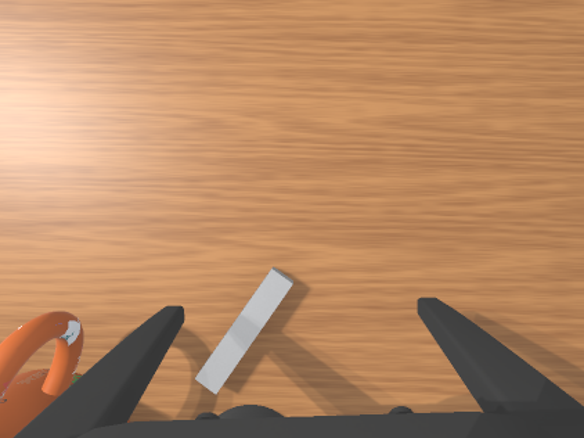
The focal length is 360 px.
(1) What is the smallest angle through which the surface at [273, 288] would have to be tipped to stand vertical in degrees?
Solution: 90
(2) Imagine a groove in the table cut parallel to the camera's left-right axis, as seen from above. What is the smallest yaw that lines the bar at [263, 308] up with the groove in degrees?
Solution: 55
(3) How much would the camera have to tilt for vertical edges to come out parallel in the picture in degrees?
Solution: 89
